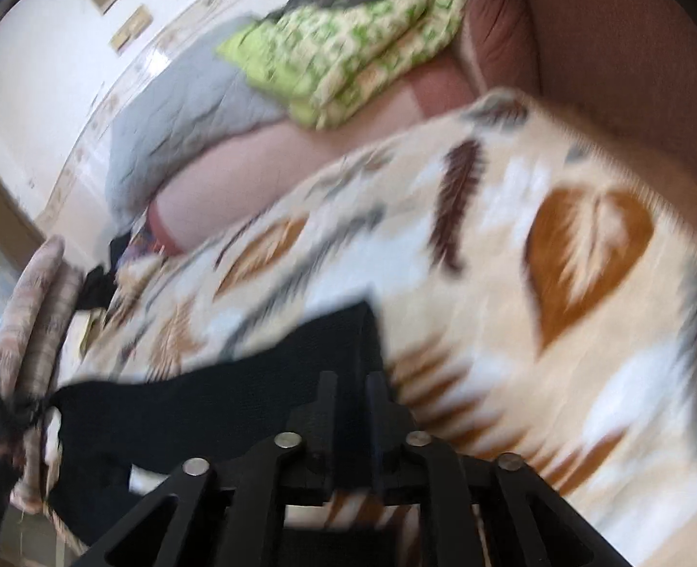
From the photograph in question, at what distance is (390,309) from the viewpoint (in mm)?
213

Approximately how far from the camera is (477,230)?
0.23 metres

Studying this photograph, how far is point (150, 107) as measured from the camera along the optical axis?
1.690 feet

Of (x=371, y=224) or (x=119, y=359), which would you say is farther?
(x=119, y=359)

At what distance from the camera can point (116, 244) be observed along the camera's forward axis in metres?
0.86

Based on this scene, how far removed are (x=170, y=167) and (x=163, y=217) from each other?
0.14 m

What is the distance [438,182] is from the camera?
0.30 m

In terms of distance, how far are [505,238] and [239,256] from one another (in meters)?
0.35

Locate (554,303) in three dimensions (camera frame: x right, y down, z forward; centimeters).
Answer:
(12.7, 1.0, 15.3)

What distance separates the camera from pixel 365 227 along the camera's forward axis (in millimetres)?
295

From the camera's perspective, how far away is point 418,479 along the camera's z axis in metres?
0.06

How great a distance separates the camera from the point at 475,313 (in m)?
0.18

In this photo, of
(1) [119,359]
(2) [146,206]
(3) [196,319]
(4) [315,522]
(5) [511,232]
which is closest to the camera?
(4) [315,522]

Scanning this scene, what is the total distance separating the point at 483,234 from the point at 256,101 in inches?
18.47

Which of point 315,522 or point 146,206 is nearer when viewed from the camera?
point 315,522

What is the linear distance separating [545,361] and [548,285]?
0.05 meters

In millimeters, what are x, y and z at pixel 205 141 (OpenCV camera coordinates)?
(-290, -296, 513)
